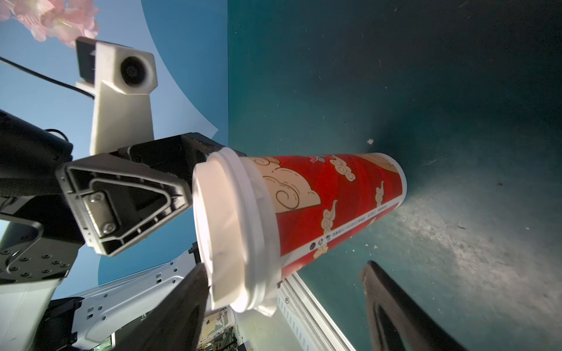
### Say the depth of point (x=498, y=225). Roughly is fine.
around 142 millimetres

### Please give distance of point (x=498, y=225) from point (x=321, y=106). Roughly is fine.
around 206 millimetres

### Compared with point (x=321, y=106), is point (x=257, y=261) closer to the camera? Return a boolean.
true

